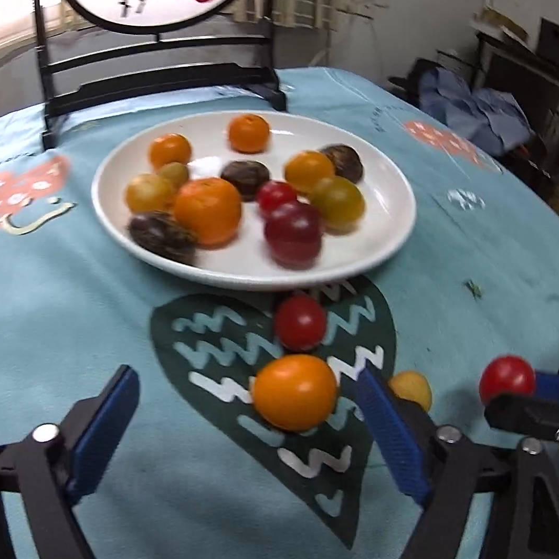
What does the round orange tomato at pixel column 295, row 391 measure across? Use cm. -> 3.9cm
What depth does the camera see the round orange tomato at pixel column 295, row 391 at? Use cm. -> 13.0cm
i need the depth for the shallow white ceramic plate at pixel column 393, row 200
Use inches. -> 9.5in
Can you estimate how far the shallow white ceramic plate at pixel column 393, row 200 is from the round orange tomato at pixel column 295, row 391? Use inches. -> 7.4in
